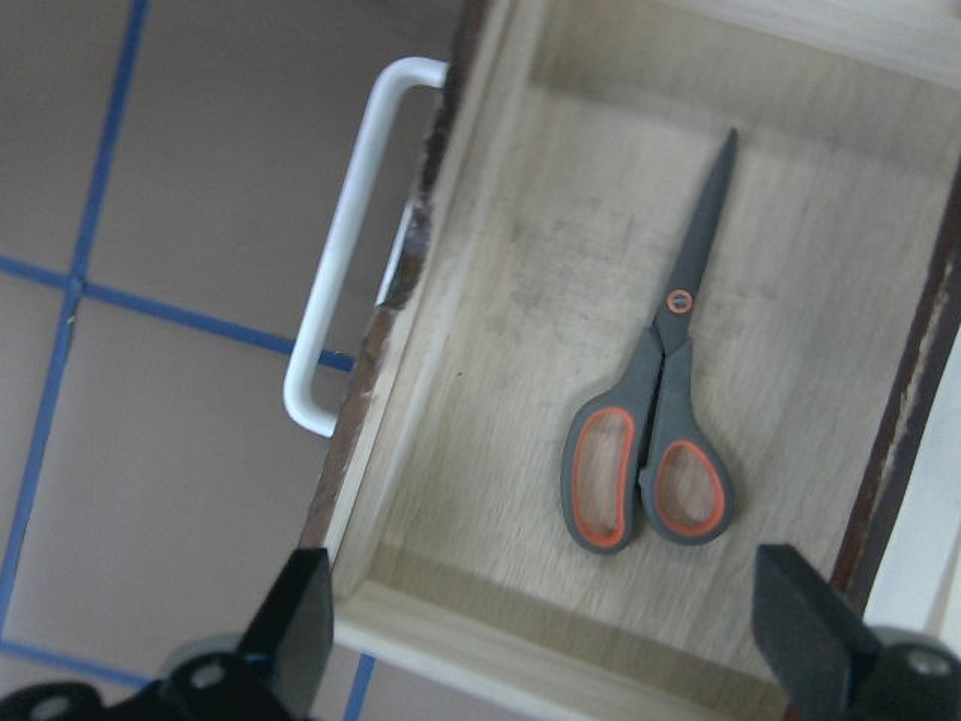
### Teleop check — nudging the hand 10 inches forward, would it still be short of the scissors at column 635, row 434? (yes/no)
no

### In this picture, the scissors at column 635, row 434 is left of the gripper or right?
right

